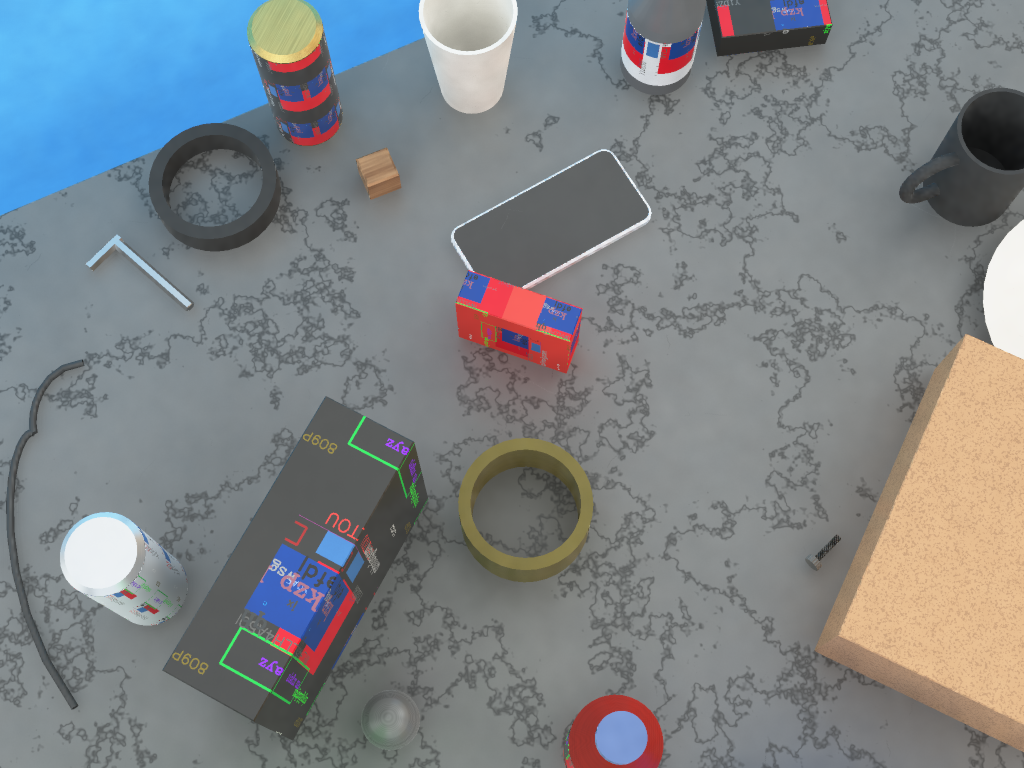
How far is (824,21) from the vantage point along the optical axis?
1140mm

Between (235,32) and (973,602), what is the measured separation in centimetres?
80.1

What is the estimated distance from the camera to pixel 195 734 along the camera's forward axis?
1.006 m

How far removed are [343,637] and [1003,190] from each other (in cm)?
56.7

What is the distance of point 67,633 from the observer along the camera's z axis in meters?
1.027

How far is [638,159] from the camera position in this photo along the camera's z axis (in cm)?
113.7

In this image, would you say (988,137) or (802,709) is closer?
(802,709)

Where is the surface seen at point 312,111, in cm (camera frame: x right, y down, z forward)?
(-14.8, -20.2, 108.7)

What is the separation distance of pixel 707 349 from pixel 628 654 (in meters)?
0.234

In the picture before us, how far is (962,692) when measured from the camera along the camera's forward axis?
0.935 m

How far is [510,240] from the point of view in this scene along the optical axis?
1.107 meters

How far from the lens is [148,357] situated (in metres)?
1.088

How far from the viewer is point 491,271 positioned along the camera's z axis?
3.608 ft

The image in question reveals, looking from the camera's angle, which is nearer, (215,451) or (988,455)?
(988,455)

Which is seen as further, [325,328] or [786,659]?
[325,328]

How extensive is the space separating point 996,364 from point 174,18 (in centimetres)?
73.5

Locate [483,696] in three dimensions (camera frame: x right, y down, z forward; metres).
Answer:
(-0.020, 0.216, 1.014)

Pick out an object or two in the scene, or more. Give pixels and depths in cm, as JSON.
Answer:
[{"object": "mug", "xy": [966, 177], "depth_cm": 105.7}]
